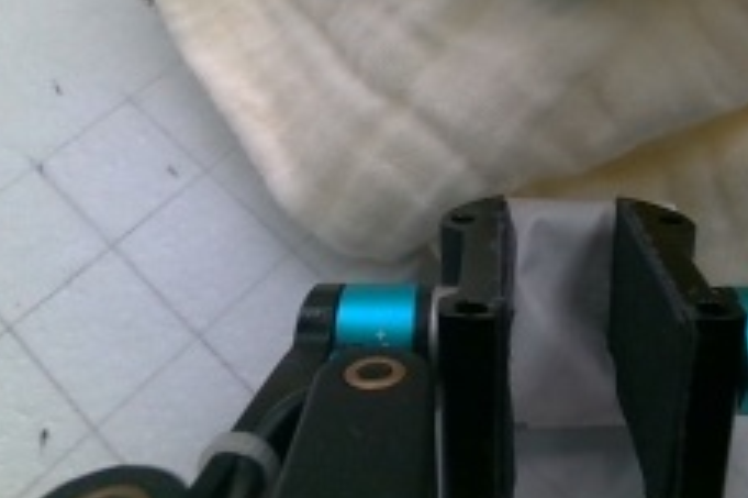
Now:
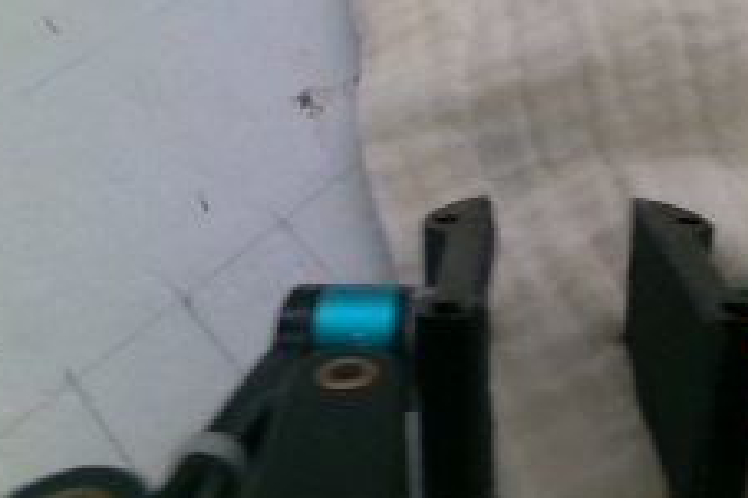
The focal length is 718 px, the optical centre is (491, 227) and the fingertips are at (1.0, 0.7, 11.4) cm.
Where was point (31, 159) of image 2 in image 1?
out of view
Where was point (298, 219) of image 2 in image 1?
[143, 95]
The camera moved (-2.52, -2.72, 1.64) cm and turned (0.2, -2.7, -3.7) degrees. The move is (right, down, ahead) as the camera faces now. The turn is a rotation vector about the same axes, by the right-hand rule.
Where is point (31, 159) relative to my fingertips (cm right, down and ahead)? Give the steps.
Same point in image 1: out of view, so can't triangulate
Depth by eye ≈ 12.9 cm
Right of the camera = (x - centre x) · depth / focal length = (31 - 491) · 12.9 / 718 = -8.3 cm
Down from the camera = (y - centre y) · depth / focal length = (159 - 227) · 12.9 / 718 = -1.2 cm
Offset = (right, down, depth) - fingertips = (-8.3, -1.2, 12.9) - (1.0, 0.7, 11.4) = (-9.3, -1.9, 1.5) cm
Would closing now pinch that exact spot? no
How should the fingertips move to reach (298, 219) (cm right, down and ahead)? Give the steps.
Same point in image 1: (143, 95)
Lens distortion: small
Without the rotation = (143, 95) rotated by (-0.2, 2.7, 3.7) degrees = (193, 80)
Shift in y = 80 - 219 = -139 px
Pixels from centre = 80 - 227 = -147 px
Depth = (focal length · move down - pixels from centre · move ahead) / shift = (718 · (-2.72) - (-147) · 1.64) / (-139) = (-1952.96 - (-241.08)) / (-139) = -1711.88 / (-139) = 12.3 cm
Right of the camera = (x - centre x) · depth / focal length = (298 - 491) · 12.3 / 718 = -3.3 cm
Down from the camera = (y - centre y) · depth / focal length = (219 - 227) · 12.3 / 718 = -0.1 cm
Offset = (right, down, depth) - fingertips = (-3.3, -0.1, 12.3) - (1.0, 0.7, 11.4) = (-4.3, -0.8, 0.9) cm
Would closing now pinch that exact spot? maybe
